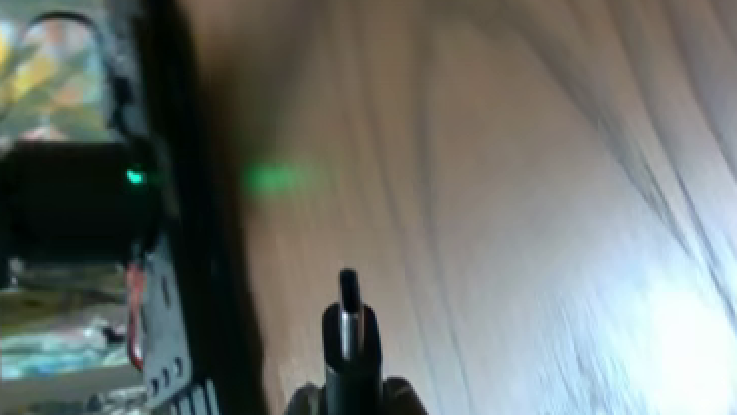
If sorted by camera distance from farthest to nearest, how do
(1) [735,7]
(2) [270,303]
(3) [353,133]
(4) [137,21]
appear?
(4) [137,21] > (2) [270,303] > (3) [353,133] > (1) [735,7]

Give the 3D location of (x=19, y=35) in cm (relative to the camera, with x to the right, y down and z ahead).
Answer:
(-54.7, -27.0, 98.7)

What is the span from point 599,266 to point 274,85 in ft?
0.533

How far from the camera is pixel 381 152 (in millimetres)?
209

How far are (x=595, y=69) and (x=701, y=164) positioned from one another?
0.105 ft

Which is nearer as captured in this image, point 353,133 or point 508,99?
point 508,99

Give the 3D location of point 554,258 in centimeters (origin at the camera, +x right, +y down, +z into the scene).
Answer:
(4.3, 1.2, 15.6)

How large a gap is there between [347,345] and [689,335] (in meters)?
0.080

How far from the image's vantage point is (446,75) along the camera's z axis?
18.4 cm

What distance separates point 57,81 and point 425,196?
1095mm

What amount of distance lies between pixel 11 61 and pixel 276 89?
0.967 m

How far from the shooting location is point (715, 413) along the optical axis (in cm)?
12.6

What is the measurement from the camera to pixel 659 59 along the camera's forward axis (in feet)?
0.439

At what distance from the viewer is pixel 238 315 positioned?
0.298 meters

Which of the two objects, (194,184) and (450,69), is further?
(194,184)

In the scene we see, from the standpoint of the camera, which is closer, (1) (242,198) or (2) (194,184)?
(1) (242,198)

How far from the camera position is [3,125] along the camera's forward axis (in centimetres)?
116.9

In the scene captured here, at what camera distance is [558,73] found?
0.503 ft

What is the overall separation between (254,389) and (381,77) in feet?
0.507

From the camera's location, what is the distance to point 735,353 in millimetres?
123

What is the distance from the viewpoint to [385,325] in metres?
0.210

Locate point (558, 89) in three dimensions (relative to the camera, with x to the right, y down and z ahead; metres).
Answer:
(0.044, -0.027, 0.153)

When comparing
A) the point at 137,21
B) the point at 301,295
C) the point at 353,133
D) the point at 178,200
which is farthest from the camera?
the point at 137,21
